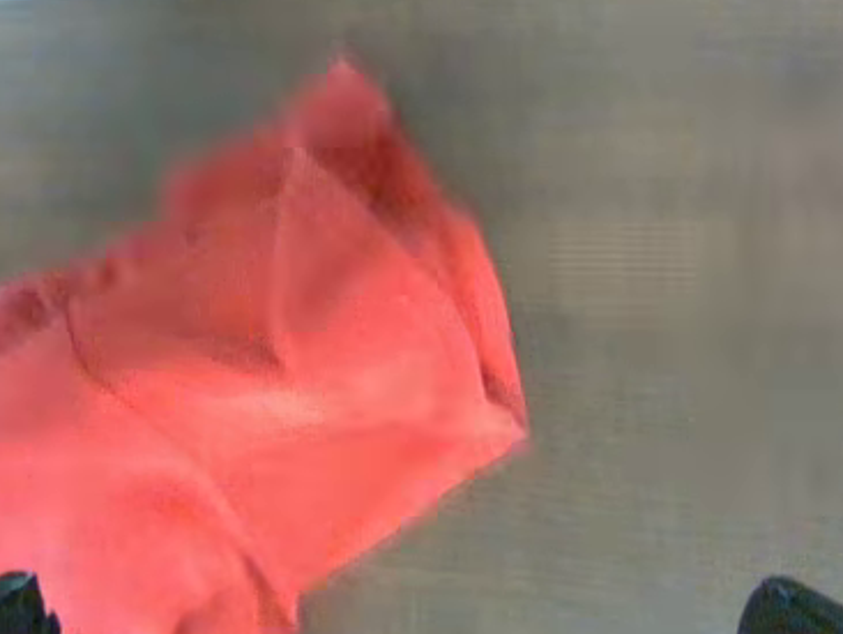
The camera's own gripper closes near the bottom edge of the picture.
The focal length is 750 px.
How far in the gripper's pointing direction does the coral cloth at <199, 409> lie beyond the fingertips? 0.143 m
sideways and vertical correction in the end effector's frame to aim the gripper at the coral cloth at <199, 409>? left 0.065 m; down 0.053 m
